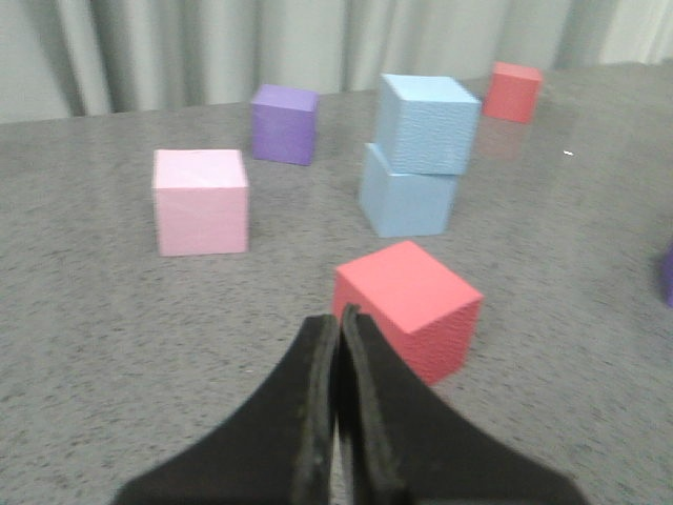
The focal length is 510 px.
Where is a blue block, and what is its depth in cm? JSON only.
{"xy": [428, 115], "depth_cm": 38.2}
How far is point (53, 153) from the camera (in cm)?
49.8
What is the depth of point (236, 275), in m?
0.38
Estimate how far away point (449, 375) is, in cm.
32.0
